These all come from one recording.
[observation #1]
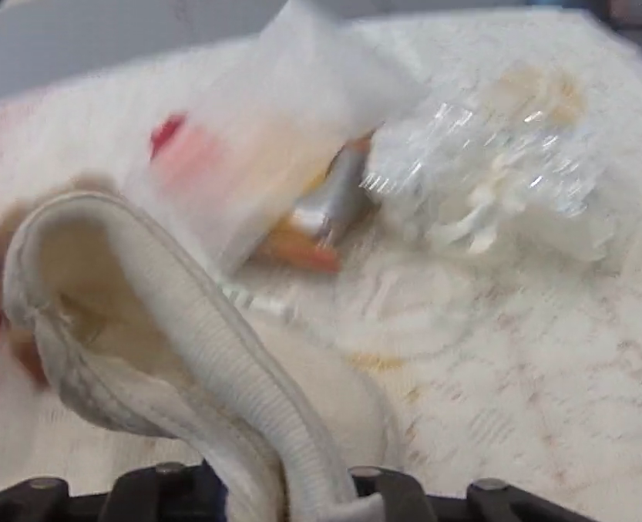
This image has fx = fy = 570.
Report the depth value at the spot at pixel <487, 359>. About 22.0 centimetres
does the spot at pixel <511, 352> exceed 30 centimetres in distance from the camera No
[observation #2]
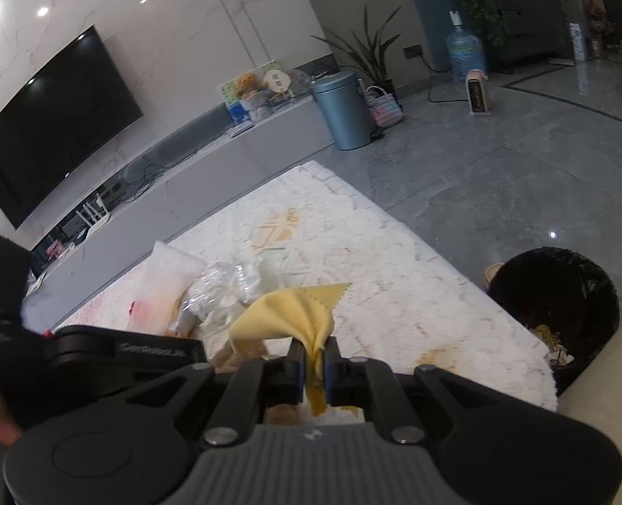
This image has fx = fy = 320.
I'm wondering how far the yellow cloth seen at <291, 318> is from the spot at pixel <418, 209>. About 100.8 centimetres
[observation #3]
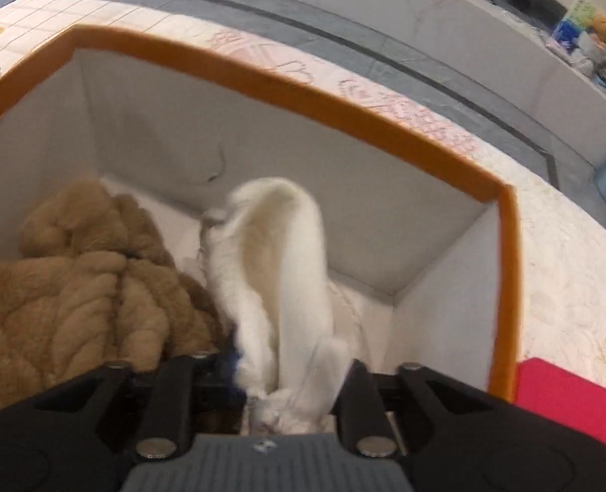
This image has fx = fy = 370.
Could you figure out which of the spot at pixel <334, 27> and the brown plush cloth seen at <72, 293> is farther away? The spot at pixel <334, 27>
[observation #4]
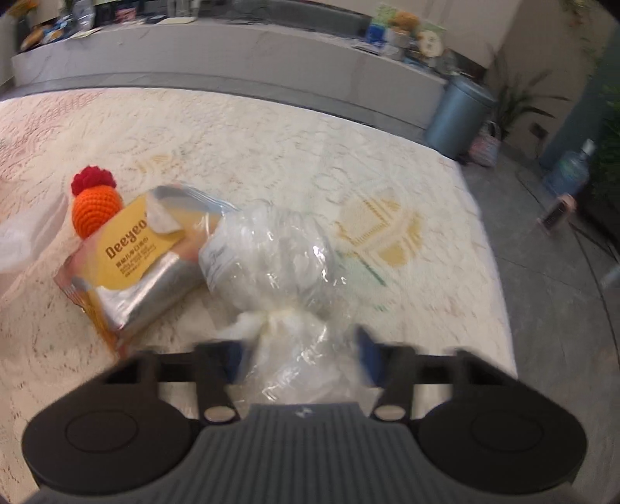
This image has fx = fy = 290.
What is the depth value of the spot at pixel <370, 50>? About 117.1 centimetres
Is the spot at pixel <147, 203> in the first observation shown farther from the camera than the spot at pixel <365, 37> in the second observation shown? No
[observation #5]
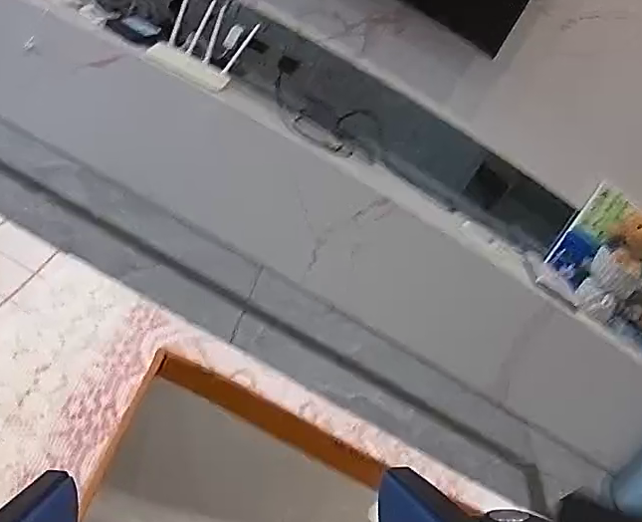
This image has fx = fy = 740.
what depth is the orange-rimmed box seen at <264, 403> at About 30.9 centimetres
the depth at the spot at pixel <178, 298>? About 145.3 centimetres
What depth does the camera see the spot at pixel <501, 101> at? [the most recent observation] About 184.5 centimetres
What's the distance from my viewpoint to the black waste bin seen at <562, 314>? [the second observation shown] About 44.0 centimetres
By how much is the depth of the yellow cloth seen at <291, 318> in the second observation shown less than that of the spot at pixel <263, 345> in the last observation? 133.9 centimetres
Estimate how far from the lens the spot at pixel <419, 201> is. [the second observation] About 108.8 centimetres
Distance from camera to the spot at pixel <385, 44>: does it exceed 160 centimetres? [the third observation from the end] No
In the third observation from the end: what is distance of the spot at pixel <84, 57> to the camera About 14.7 centimetres
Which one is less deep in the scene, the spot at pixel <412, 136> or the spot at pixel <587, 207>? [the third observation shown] The spot at pixel <412, 136>
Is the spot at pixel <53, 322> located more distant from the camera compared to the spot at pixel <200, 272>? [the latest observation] No
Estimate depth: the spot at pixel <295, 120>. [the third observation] About 15.1 centimetres
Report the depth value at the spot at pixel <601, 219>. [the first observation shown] About 22.7 centimetres
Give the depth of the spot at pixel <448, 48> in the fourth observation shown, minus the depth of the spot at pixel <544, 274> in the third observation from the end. 88.2 centimetres
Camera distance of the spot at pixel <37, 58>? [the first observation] About 157.7 centimetres
